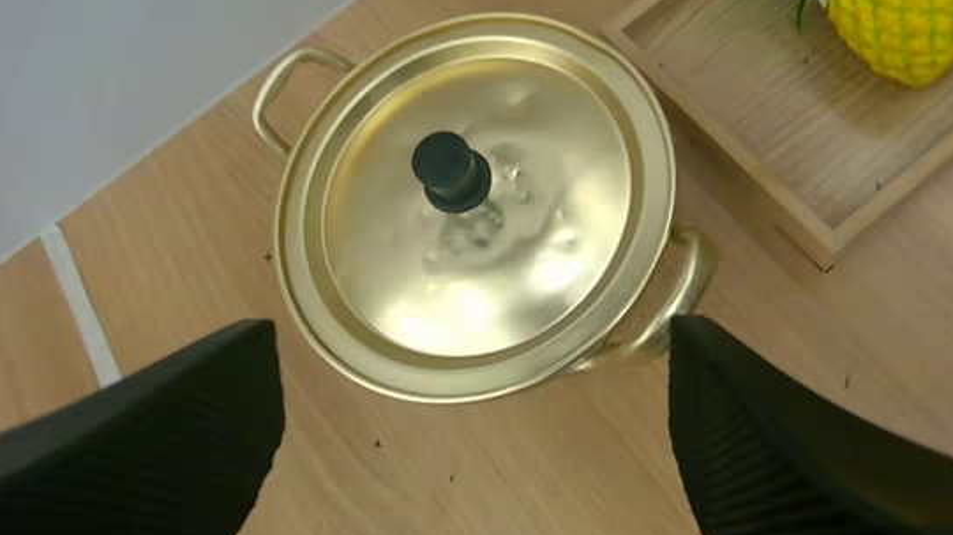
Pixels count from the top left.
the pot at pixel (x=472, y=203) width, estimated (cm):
16.5
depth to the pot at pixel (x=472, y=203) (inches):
10.6
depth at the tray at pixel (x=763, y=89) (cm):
34.1
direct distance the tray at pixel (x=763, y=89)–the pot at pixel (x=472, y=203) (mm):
164
